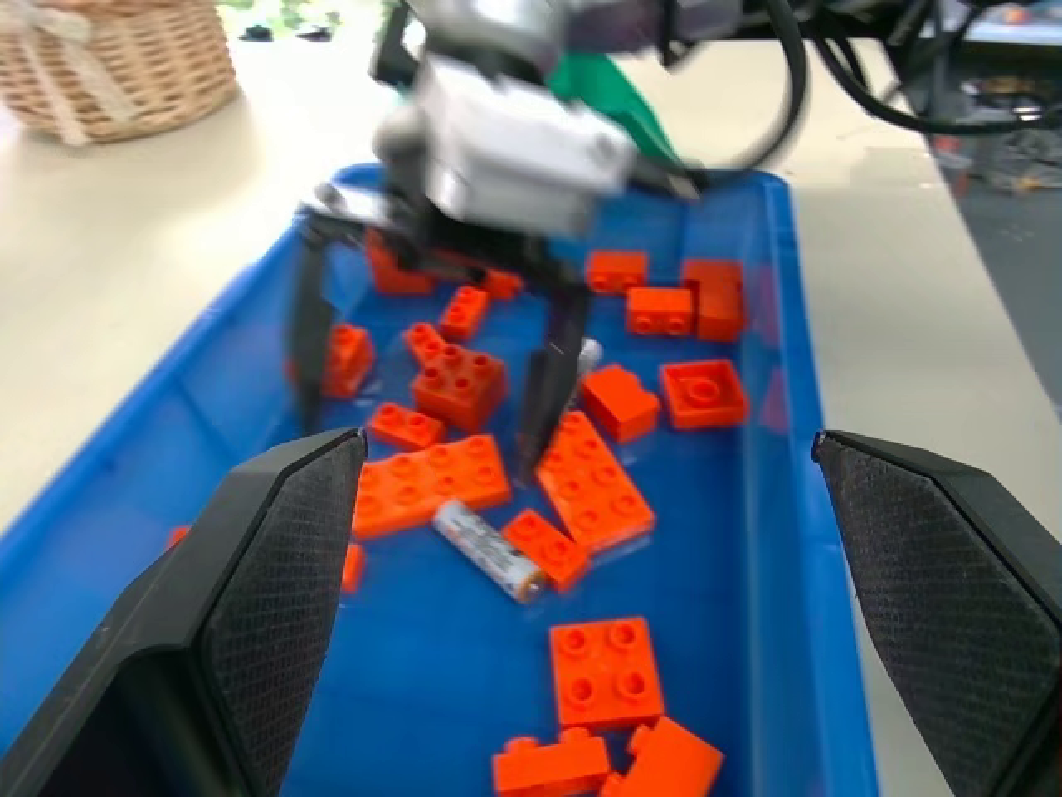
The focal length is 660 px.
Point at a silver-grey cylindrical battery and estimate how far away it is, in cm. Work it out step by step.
Position in the image: (458, 523)
Edge pixels: (441, 507), (539, 594)
Apparent size = sqrt((539 - 441)^2 + (594 - 507)^2) = 131 px
Real size: about 4.8 cm
Depth = focal length * real size / apparent size = 660 * 4.8 / 131 = 24.2 cm
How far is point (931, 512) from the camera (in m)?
0.073
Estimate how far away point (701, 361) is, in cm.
29.6
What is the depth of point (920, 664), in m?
0.074
